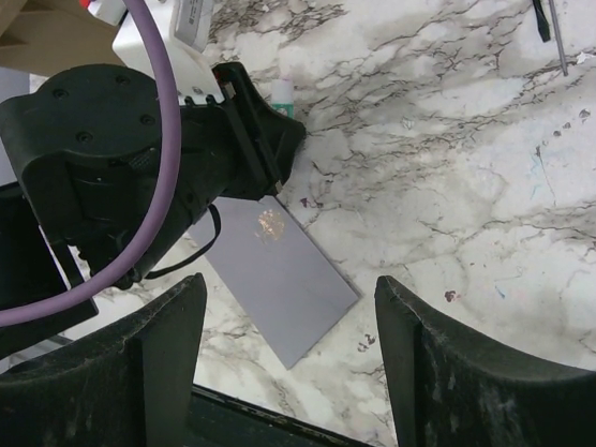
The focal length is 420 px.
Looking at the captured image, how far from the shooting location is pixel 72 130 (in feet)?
0.572

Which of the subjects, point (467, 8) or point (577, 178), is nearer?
point (577, 178)

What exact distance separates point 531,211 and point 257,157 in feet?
0.653

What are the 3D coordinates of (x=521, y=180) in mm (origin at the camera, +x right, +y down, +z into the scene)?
(160, -31, 296)

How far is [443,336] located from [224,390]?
1.339 feet

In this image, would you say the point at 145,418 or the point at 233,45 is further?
the point at 233,45

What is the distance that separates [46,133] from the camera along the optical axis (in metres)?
0.170

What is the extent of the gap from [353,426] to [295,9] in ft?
1.270

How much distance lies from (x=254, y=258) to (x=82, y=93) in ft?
0.855

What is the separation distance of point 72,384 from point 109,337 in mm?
27

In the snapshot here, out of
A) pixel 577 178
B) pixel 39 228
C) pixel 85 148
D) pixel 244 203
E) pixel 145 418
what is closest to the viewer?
pixel 145 418

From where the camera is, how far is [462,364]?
7.1cm

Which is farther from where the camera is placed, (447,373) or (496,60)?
(496,60)

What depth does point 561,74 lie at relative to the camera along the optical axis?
0.283m

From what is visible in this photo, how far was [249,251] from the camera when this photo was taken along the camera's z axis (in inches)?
16.80

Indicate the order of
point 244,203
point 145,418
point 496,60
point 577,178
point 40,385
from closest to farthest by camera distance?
1. point 40,385
2. point 145,418
3. point 577,178
4. point 496,60
5. point 244,203

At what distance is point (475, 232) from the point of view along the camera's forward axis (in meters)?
0.313

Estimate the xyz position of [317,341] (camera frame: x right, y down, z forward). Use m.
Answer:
(0.018, 0.109, 0.385)

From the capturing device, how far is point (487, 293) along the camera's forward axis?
0.309 metres

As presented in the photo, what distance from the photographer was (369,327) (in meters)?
0.360

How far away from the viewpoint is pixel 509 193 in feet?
0.986

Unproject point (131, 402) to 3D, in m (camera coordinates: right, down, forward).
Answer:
(-0.035, 0.038, 0.088)

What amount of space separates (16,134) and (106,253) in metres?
0.086
